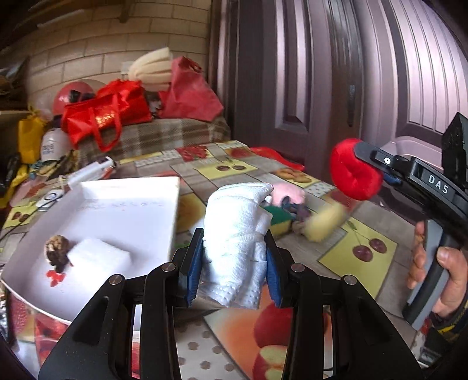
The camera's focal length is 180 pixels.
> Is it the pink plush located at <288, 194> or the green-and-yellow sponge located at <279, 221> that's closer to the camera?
the green-and-yellow sponge
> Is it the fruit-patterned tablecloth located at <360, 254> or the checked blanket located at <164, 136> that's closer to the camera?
the fruit-patterned tablecloth
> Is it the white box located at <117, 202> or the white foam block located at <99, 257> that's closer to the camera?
the white foam block
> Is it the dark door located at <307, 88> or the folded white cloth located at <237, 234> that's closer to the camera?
the folded white cloth
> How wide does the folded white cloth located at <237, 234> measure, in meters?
about 0.034 meters
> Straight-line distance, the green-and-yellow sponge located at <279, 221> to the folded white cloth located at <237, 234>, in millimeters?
about 173 millimeters
